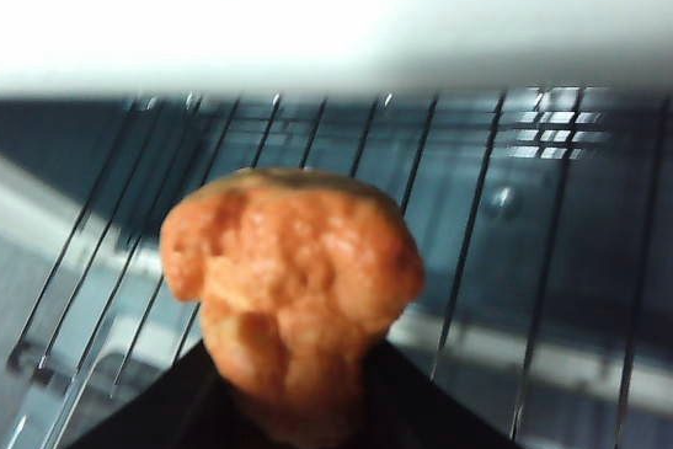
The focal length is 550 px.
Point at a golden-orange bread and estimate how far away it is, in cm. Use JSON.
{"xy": [299, 260], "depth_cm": 8.8}
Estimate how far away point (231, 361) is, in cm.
8.7
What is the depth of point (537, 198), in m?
0.224
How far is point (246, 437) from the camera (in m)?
0.096
